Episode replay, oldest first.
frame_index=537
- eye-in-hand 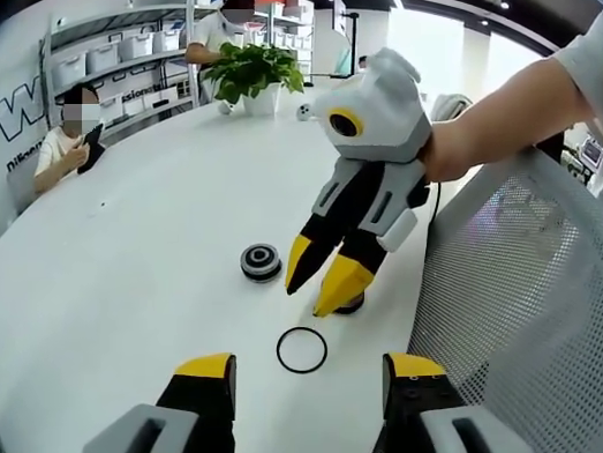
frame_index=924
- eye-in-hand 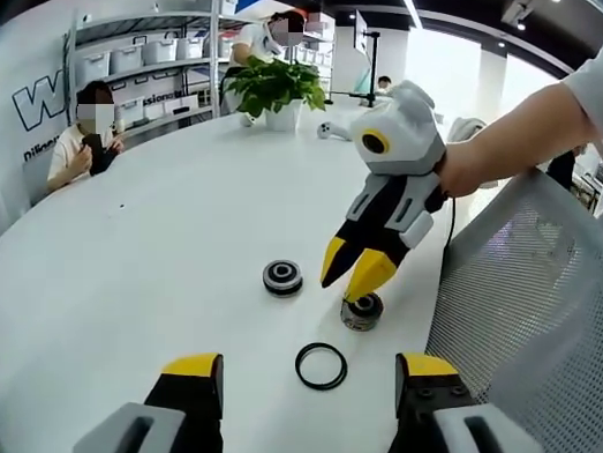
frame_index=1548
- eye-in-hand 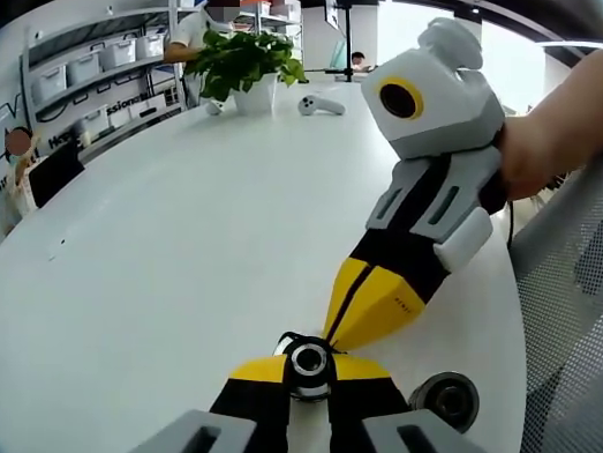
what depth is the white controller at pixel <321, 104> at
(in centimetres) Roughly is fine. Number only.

61

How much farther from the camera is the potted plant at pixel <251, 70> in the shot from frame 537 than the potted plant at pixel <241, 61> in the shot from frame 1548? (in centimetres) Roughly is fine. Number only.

13

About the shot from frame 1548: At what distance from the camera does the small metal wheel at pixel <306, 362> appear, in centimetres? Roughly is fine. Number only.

11

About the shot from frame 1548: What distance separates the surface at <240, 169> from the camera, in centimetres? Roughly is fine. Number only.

36

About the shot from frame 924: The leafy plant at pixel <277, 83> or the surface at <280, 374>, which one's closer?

surface at <280, 374>

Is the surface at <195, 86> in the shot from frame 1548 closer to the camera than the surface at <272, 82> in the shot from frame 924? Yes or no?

No.

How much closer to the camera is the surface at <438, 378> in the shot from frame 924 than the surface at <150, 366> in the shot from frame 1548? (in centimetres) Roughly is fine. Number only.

6

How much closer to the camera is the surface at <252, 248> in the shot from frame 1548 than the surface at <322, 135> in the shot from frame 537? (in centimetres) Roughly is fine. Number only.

41

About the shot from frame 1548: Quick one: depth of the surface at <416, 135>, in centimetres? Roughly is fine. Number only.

12

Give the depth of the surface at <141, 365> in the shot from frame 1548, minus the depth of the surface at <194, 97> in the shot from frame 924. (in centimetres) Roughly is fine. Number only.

-204

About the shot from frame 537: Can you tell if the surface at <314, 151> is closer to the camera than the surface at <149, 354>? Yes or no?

No.

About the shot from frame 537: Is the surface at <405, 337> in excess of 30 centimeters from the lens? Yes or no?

No.

